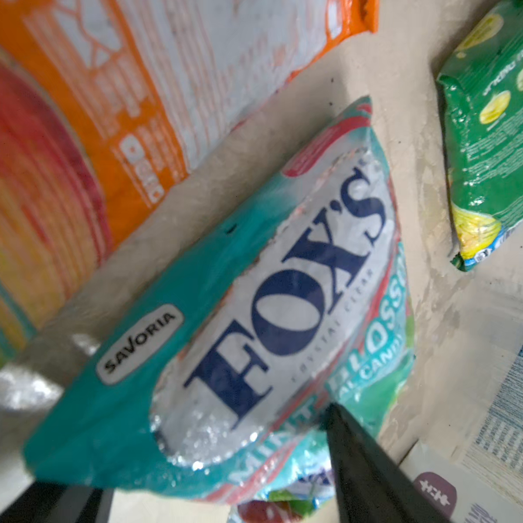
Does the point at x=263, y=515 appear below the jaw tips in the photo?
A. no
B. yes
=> B
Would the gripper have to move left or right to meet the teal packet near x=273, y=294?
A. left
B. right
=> B
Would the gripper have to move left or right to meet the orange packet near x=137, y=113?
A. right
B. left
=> B
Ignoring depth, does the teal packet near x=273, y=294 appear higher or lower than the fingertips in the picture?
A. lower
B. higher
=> B
